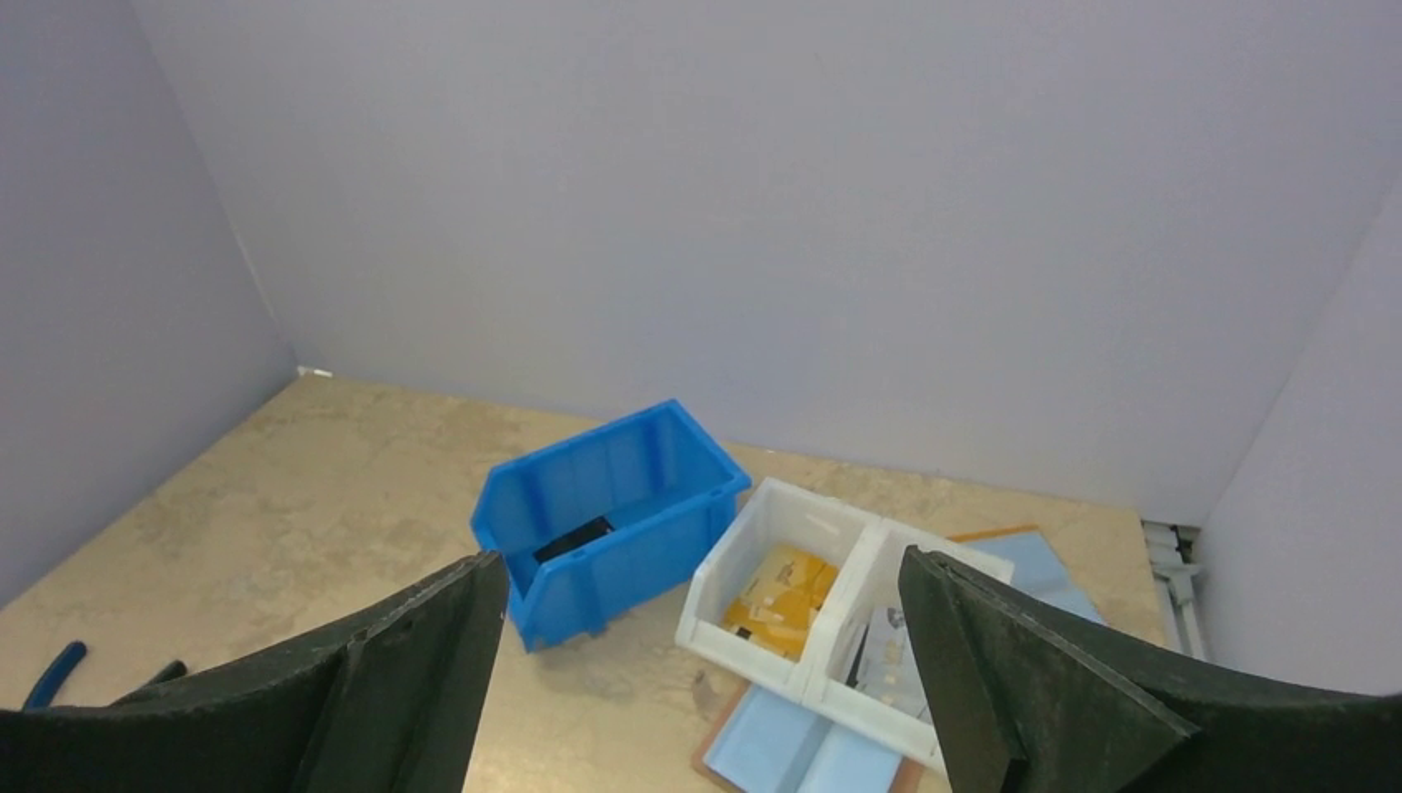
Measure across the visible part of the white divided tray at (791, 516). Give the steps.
True size ~ 18.4 cm
Edges: (806, 706), (875, 514)
Size in the image = sqrt((875 - 806)**2 + (706 - 514)**2) = 204 px
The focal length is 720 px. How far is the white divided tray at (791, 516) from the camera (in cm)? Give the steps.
Depth = focal length * true size / size in the image = 720 * 18.4 / 204 = 64.9 cm
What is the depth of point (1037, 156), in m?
0.60
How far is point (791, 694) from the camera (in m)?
0.58
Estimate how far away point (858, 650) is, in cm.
64.1
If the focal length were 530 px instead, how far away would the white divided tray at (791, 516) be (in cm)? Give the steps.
Depth = focal length * true size / size in the image = 530 * 18.4 / 204 = 47.8 cm
